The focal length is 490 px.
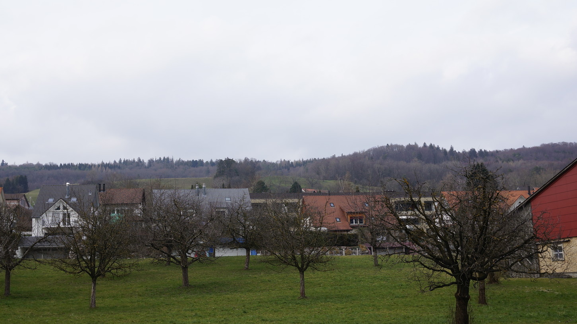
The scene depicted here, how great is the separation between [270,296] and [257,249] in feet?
55.7

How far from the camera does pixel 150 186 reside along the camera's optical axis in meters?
77.0

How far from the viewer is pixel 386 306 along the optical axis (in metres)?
24.1

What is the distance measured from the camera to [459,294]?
1590 cm

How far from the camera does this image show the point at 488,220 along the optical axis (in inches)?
622

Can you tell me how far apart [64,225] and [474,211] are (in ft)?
102

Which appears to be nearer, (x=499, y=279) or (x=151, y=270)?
(x=499, y=279)

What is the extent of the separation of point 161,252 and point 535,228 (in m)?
24.2

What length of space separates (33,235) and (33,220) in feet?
27.4

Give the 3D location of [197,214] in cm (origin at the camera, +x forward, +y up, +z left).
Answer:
(4201, -447, 778)

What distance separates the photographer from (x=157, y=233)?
35.8 meters

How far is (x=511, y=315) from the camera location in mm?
19945

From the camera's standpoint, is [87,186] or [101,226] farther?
[87,186]

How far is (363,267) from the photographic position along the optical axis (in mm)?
41299

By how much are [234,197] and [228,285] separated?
138ft

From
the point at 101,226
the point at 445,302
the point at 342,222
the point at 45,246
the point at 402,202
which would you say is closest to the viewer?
the point at 402,202

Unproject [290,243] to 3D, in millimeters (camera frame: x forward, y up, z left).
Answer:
(29408, -4813, -125)

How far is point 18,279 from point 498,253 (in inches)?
1408

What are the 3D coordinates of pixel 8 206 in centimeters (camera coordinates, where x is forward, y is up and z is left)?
(3804, -350, 2201)

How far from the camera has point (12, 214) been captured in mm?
34185

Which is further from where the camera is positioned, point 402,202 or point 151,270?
point 151,270

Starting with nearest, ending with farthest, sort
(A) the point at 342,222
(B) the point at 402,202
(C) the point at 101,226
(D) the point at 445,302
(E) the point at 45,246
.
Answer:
(B) the point at 402,202, (D) the point at 445,302, (C) the point at 101,226, (E) the point at 45,246, (A) the point at 342,222

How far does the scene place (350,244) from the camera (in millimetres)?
57937
